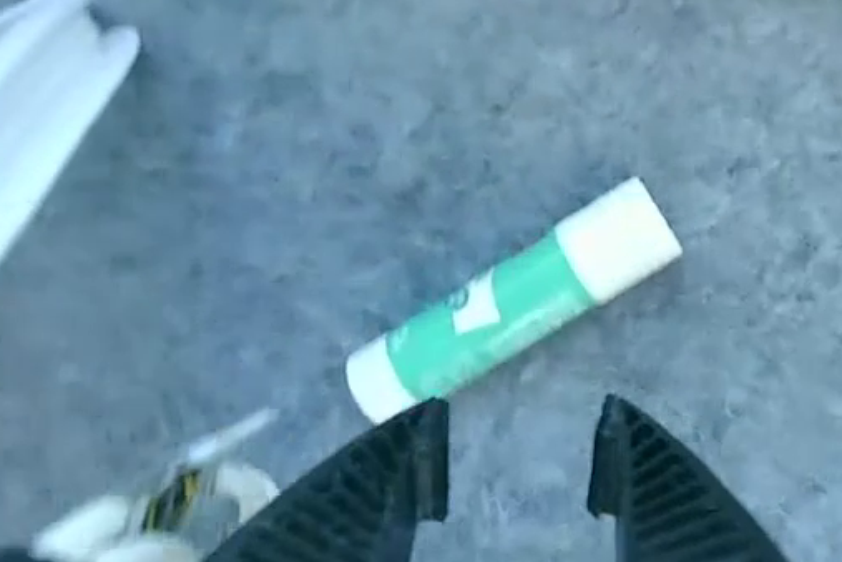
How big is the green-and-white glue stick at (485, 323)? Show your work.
Physical span ≈ 8.2 cm
Edges: (359, 403), (660, 214)
Span in the image = √((660 - 359)² + (403 - 214)²) = 355 px
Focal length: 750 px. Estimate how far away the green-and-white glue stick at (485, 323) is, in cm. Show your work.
Distance from the camera = focal length × physical span / span in the image = 750 × 8.2 / 355 = 17.3 cm
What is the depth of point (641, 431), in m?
0.12
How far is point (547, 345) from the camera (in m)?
0.18
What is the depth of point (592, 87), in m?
0.18
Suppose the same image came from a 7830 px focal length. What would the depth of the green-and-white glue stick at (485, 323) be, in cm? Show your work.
Distance from the camera = focal length × physical span / span in the image = 7830 × 8.2 / 355 = 180.9 cm
